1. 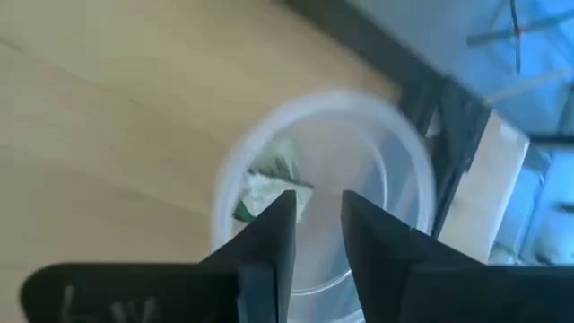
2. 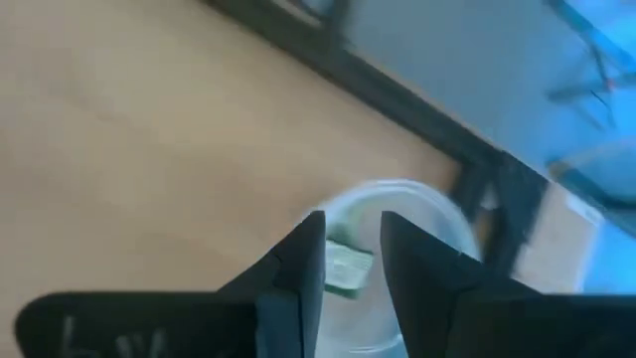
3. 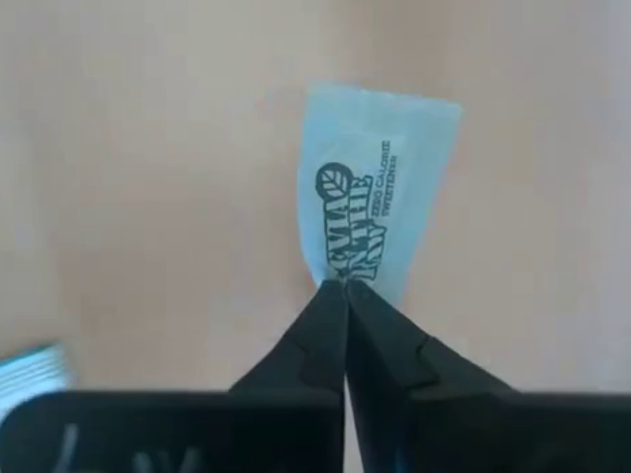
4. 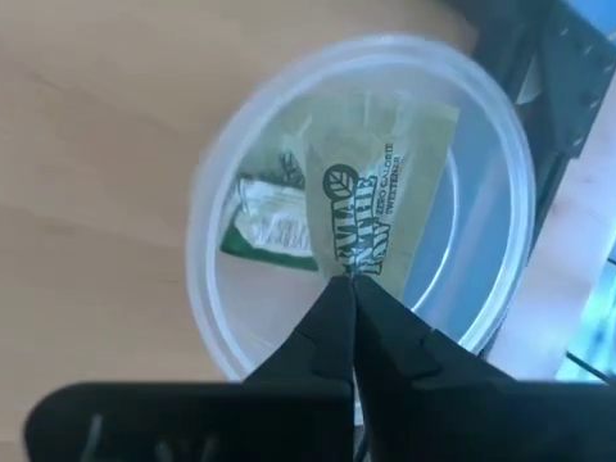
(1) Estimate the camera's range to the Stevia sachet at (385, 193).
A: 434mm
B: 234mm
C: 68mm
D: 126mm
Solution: D: 126mm
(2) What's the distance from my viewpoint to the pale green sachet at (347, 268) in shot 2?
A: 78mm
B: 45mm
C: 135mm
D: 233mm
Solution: D: 233mm
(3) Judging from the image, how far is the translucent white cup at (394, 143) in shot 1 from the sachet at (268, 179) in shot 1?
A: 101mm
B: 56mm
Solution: A: 101mm
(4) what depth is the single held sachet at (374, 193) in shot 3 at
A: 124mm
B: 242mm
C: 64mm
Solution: A: 124mm
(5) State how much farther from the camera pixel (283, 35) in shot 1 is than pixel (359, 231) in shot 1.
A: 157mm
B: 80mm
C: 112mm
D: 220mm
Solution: C: 112mm
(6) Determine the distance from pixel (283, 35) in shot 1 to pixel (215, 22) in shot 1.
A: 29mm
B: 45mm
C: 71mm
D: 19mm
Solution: B: 45mm
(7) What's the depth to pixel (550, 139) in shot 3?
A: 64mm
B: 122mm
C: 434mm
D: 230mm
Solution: D: 230mm
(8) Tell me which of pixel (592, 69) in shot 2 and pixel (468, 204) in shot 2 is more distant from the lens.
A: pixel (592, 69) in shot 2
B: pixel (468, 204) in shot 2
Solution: A: pixel (592, 69) in shot 2
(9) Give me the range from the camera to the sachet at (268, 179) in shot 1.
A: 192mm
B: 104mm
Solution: A: 192mm
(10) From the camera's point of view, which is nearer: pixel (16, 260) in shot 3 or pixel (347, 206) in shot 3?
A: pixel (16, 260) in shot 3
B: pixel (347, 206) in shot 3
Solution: B: pixel (347, 206) in shot 3
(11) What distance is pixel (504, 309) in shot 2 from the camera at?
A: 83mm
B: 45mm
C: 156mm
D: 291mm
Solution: B: 45mm
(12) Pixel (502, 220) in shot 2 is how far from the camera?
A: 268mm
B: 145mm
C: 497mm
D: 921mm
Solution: A: 268mm
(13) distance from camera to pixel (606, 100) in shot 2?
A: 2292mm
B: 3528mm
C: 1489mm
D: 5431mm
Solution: C: 1489mm
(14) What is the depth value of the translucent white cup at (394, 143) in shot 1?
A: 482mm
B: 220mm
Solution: B: 220mm
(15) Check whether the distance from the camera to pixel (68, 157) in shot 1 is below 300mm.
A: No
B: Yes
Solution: B: Yes
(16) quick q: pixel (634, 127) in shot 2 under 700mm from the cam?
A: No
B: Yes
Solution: A: No
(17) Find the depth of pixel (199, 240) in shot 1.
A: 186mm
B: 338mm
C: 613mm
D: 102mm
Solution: A: 186mm
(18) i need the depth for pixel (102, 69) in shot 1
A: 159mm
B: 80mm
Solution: A: 159mm
